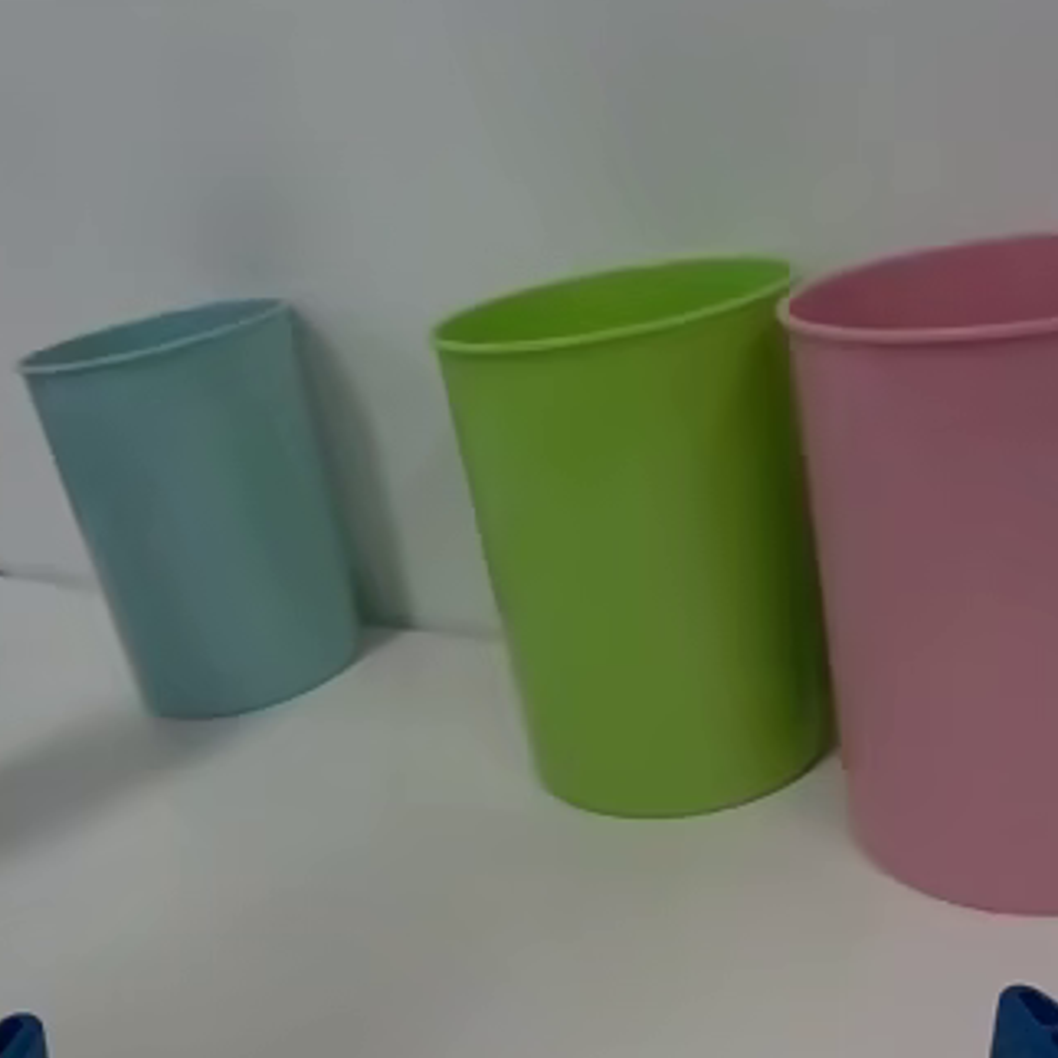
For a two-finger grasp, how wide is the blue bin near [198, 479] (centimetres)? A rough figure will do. 14
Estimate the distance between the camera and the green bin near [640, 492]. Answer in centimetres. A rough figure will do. 50
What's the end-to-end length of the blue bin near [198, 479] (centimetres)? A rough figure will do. 25
